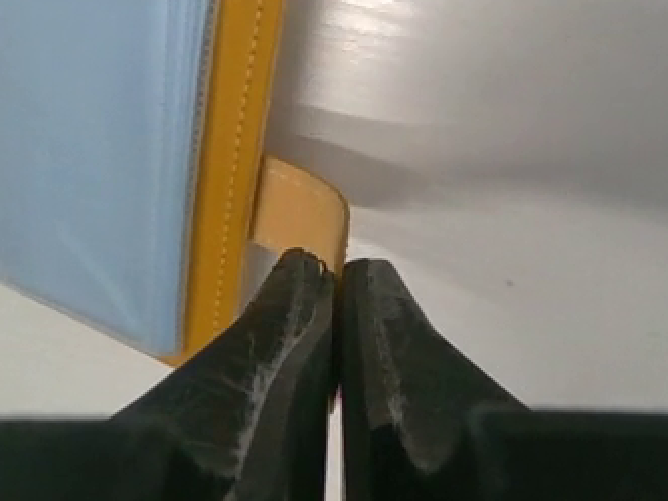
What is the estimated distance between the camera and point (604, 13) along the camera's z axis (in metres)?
0.163

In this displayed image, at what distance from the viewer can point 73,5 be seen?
172 millimetres

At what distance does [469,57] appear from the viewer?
17.4 cm

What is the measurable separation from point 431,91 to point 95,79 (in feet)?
0.231

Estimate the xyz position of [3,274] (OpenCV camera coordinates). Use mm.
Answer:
(-83, 6, 221)

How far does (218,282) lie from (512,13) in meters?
0.090

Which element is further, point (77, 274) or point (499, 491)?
point (77, 274)

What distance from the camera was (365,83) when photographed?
7.18 inches

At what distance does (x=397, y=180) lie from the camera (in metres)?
0.194

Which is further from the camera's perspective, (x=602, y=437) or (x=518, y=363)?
(x=518, y=363)

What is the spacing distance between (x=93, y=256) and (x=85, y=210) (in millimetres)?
13

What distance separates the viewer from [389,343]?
0.101 meters

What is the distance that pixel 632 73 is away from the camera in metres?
0.168

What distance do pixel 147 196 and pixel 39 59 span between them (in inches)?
1.46

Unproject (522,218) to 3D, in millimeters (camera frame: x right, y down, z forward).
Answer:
(42, -7, 191)

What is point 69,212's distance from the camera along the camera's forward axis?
7.94 inches

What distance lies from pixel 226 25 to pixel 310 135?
0.033 metres

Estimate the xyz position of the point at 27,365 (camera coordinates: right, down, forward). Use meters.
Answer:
(-0.088, 0.032, 0.256)

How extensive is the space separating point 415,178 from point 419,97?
19 millimetres

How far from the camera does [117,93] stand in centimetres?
18.0

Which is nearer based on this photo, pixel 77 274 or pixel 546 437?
pixel 546 437
